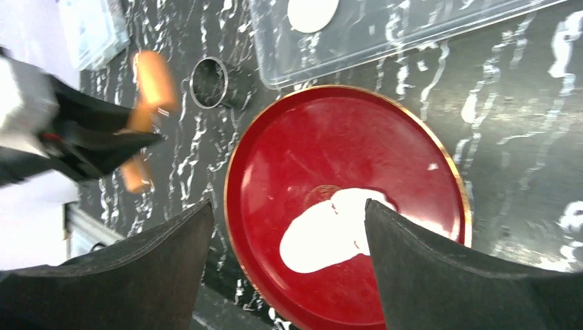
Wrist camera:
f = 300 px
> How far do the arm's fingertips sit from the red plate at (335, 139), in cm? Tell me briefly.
About 22.2cm straight-line.
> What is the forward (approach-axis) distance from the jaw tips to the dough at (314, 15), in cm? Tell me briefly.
28.8cm more.
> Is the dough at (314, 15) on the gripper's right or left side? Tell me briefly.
I'm going with right.
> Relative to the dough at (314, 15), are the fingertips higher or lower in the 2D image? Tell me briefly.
The fingertips are lower in the 2D image.
